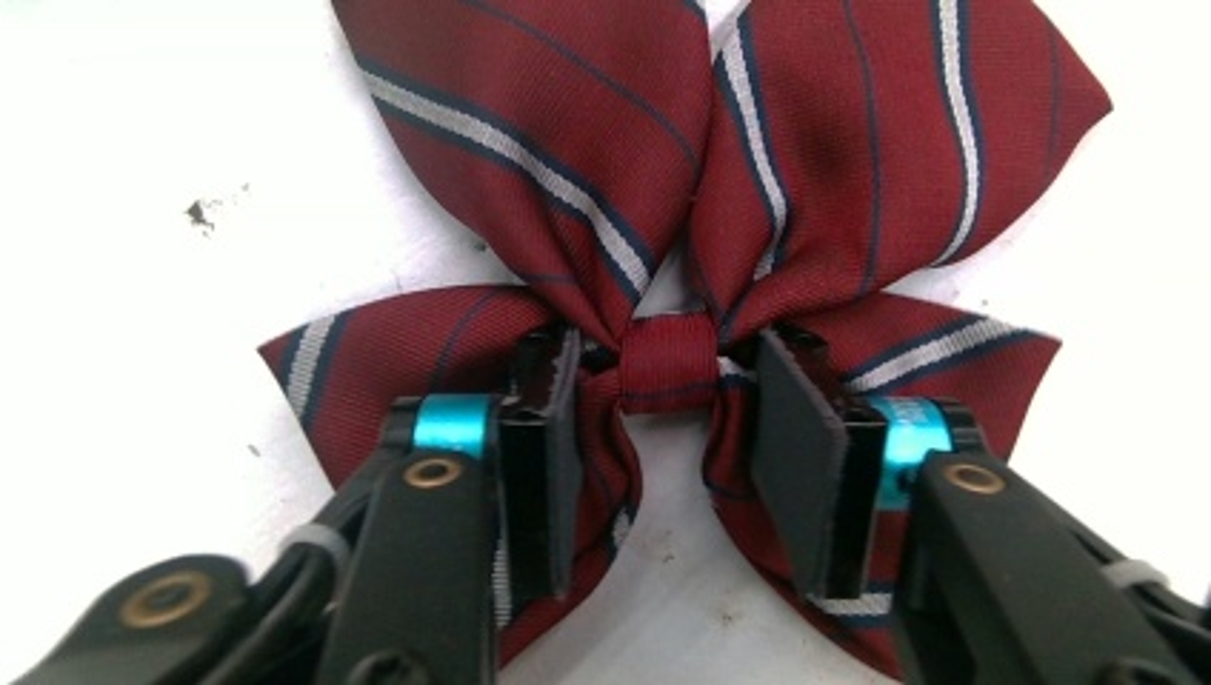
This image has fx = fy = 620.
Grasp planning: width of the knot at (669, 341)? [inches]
Roughly 0.5 inches

